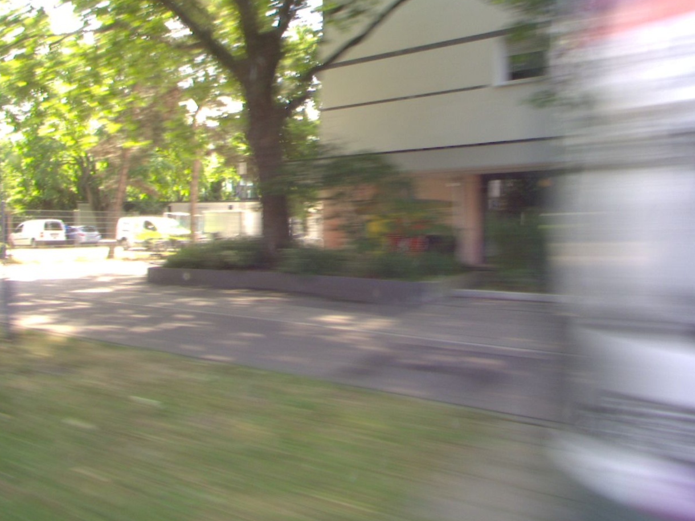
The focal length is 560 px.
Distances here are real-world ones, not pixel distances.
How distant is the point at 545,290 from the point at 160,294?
22.1 feet

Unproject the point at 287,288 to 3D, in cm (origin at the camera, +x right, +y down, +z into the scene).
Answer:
(-108, 49, 1023)

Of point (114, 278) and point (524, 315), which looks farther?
point (114, 278)

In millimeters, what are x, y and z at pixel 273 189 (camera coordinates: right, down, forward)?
(-1347, -1261, 10255)

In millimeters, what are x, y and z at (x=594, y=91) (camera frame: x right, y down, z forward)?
(935, -616, 2077)

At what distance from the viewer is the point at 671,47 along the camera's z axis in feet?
5.65

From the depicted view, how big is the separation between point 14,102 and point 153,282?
288 inches

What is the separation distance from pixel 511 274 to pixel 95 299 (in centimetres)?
711

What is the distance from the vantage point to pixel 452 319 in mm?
7545

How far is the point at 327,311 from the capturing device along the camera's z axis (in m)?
8.09

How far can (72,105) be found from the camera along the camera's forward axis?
14596 mm

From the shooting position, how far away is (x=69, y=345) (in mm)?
6470

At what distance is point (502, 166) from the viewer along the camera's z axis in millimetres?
13533

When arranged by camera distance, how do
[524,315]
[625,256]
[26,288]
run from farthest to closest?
1. [26,288]
2. [524,315]
3. [625,256]

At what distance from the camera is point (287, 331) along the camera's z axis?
6.96 meters

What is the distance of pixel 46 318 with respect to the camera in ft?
27.2

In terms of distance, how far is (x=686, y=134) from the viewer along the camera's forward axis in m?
1.72

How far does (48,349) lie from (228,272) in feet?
15.7

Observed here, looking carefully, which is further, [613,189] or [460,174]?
[460,174]

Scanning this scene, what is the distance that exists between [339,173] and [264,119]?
2736mm

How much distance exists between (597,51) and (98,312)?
319 inches

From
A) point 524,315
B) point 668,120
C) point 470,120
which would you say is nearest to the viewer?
point 668,120

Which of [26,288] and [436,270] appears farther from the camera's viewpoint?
[26,288]
